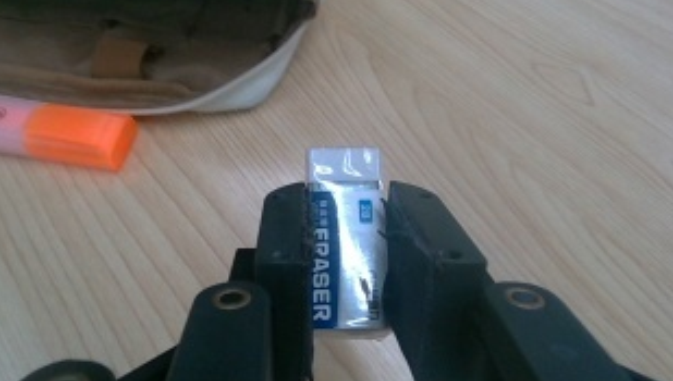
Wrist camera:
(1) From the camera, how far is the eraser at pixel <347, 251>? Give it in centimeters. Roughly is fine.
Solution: 10
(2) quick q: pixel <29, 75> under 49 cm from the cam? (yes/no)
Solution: Yes.
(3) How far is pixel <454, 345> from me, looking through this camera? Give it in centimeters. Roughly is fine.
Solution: 8
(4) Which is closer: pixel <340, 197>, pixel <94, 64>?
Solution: pixel <340, 197>
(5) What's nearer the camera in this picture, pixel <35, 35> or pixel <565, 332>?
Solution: pixel <565, 332>
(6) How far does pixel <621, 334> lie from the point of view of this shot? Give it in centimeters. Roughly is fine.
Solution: 16
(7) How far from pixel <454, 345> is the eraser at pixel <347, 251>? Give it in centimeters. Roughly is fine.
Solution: 3
